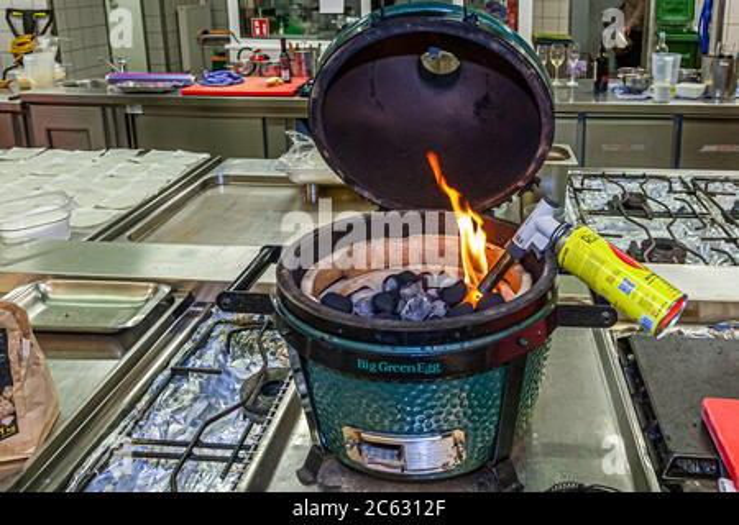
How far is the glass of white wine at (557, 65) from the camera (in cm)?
424.2
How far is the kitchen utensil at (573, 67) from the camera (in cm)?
434.8
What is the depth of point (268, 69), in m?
4.74
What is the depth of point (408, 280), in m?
1.18
